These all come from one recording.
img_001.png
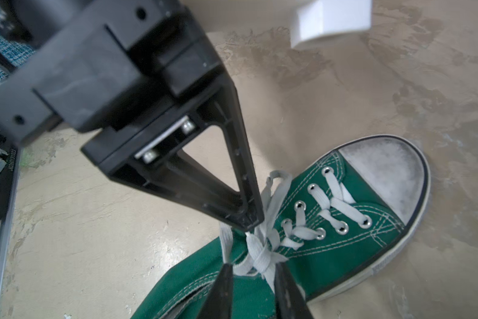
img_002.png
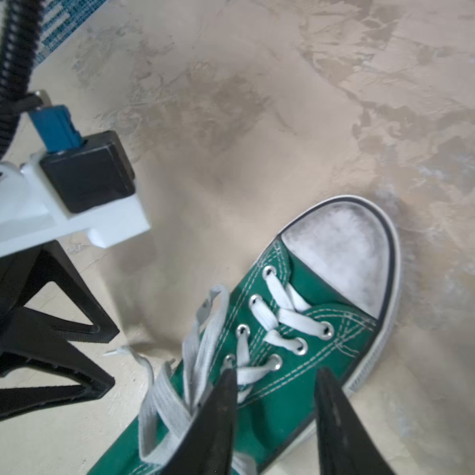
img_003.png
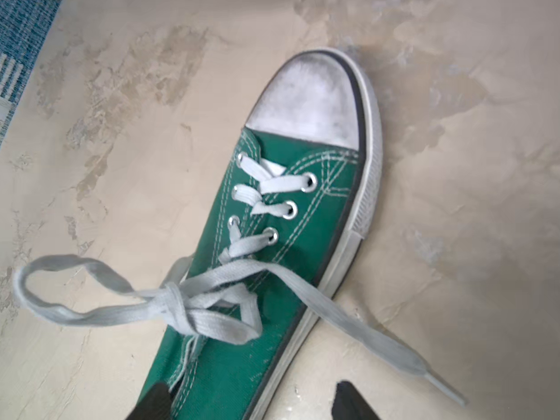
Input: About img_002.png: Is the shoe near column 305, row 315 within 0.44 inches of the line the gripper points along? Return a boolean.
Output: false
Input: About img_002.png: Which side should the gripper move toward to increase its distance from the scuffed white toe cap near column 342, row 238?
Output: left
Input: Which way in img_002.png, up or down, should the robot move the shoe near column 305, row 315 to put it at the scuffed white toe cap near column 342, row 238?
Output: up
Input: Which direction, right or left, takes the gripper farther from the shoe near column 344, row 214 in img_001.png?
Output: left
